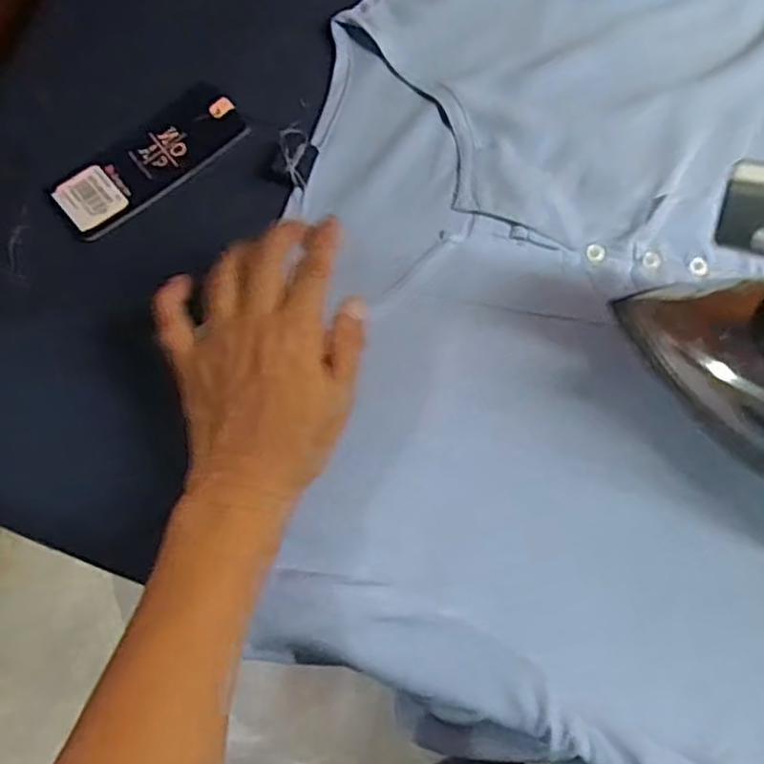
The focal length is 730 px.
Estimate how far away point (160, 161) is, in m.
0.433
